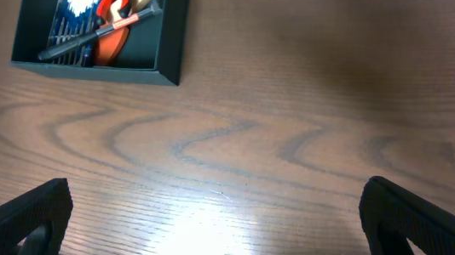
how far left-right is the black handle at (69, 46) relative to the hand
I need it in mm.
My estimate is 172 mm to the left.
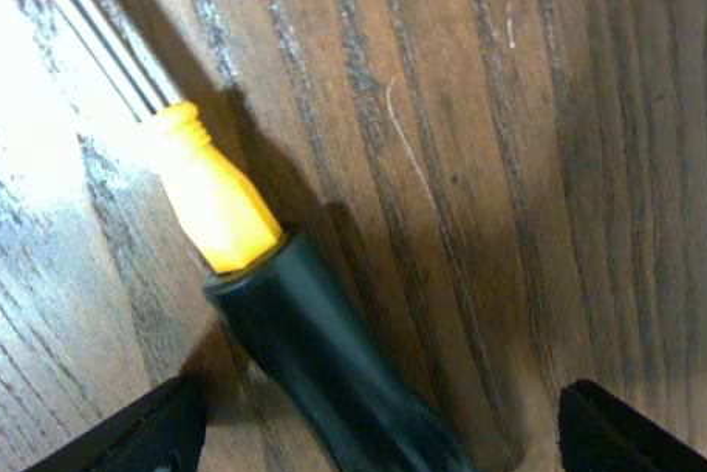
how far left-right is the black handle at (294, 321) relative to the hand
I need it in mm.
My estimate is 12 mm to the left.
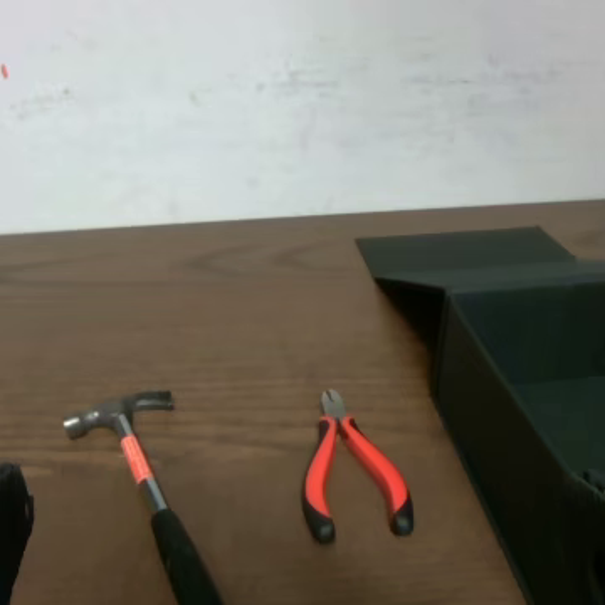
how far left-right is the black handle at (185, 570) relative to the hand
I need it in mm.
My estimate is 51 mm to the left.
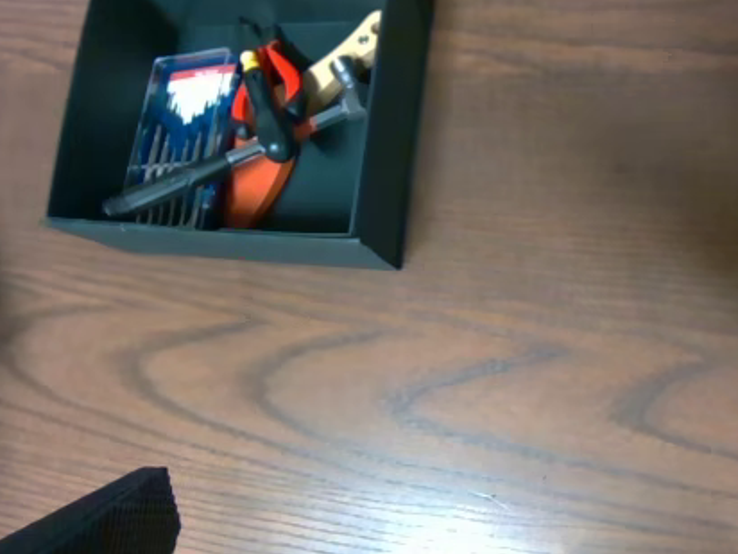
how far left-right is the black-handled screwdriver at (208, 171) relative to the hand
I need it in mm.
My estimate is 150 mm to the left.
